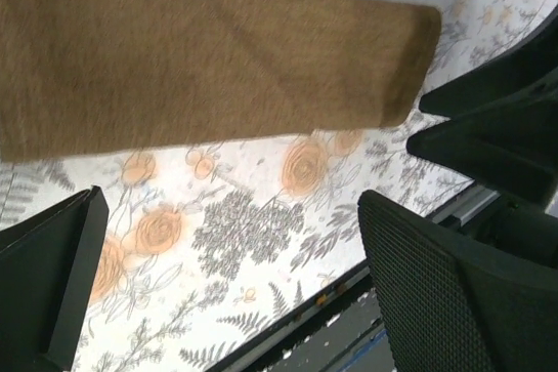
left/right shift for the brown napkin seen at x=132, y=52: Left 43 mm
the brown napkin axial distance ahead of gripper: 70 mm
